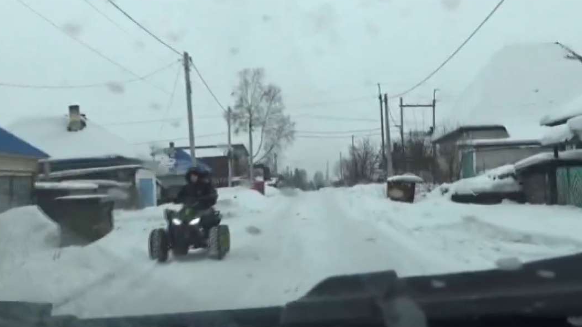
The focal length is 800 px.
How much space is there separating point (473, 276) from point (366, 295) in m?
0.82

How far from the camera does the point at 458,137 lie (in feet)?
143

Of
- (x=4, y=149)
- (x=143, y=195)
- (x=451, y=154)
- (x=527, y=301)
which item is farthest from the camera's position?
(x=451, y=154)

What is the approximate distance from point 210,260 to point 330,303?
8.03 metres

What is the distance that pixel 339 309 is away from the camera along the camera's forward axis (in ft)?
14.6

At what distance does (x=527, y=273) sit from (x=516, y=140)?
114 ft

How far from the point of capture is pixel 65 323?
15.9 ft

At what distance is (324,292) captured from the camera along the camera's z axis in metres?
4.89

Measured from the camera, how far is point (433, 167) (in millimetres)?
50463

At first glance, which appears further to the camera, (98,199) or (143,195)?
(143,195)

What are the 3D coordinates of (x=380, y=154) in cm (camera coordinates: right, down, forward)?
(795, -83, 7138)

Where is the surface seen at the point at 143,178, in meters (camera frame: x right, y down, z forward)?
(-5.75, 0.58, 31.22)

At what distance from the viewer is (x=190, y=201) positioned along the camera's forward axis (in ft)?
43.0

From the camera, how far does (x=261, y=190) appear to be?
46.5 meters

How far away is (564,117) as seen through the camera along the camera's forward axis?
28.3 m

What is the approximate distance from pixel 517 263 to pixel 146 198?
26706mm

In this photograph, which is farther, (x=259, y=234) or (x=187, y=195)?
(x=259, y=234)

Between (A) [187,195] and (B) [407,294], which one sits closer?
(B) [407,294]

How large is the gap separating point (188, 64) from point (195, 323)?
27290 millimetres

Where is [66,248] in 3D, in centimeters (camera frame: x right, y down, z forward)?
(-376, 142, 1343)

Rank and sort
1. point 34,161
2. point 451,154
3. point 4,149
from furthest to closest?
1. point 451,154
2. point 34,161
3. point 4,149

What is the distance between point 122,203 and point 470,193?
1376 centimetres

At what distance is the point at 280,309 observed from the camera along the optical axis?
16.5ft
